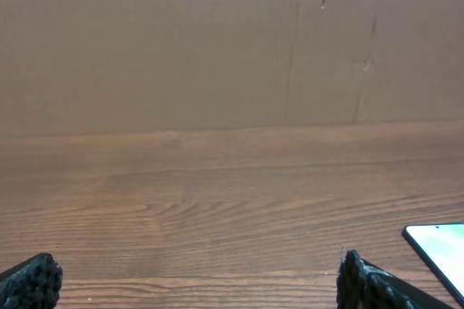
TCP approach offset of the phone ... 16.7 cm
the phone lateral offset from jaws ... 26.4 cm to the right
